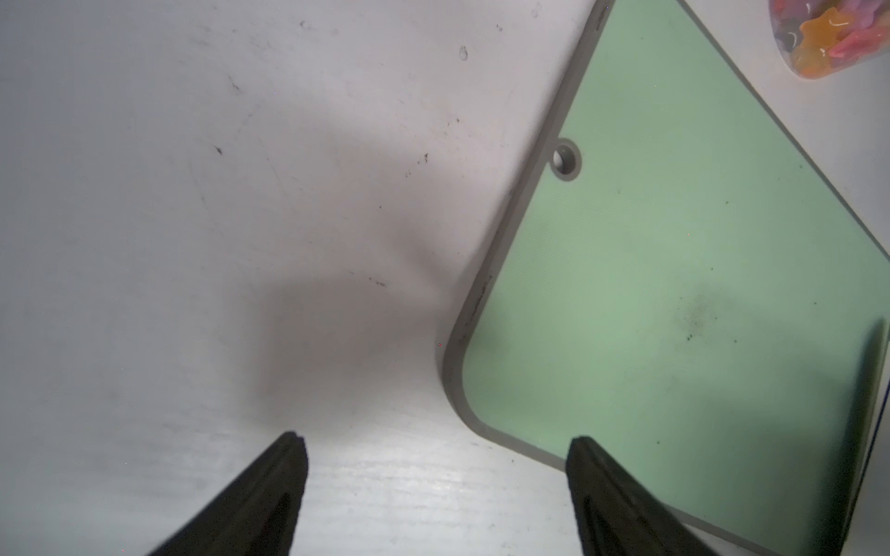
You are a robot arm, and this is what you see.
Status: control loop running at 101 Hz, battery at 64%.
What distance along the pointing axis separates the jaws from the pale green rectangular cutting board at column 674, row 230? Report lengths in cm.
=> about 9.9 cm
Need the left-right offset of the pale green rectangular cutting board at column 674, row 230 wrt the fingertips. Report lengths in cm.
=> 12.7 cm right
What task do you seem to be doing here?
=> Unclear; possibly approaching a tabletop item
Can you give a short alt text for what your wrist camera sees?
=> Two dark gripper fingers hover over a scuffed white surface beside a pale green board with grey edges.
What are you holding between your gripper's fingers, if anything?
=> Nothing
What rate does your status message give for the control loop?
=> The control loop is running at 101 Hz.
